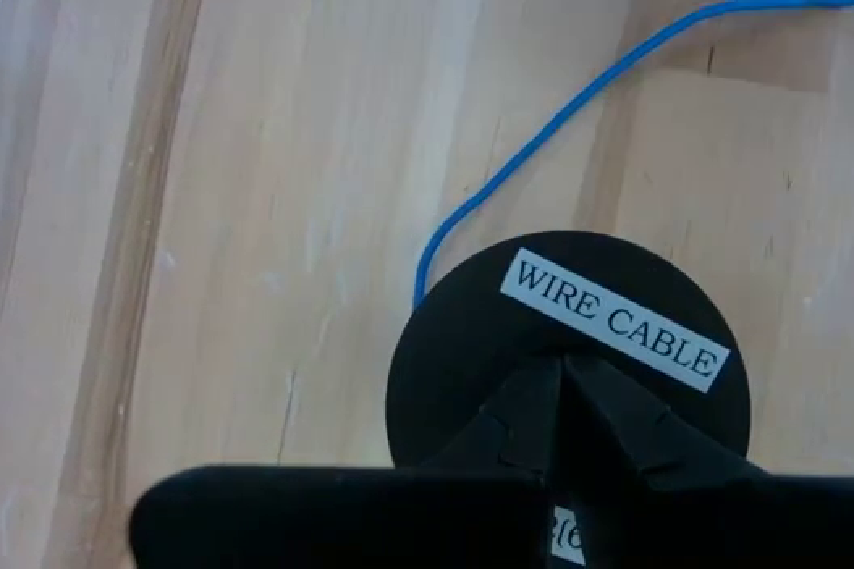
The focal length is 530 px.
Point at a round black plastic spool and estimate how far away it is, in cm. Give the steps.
Position in the image: (471, 335)
Edge pixels: (395, 351), (734, 340)
Size in pixels = sqrt((734 - 395)**2 + (351 - 340)**2) = 339 px
Actual size ~ 6.5 cm
Depth = focal length * actual size / size in pixels = 530 * 6.5 / 339 = 10.2 cm
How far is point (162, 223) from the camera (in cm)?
13.7
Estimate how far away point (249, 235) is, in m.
0.136
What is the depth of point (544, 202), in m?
0.131
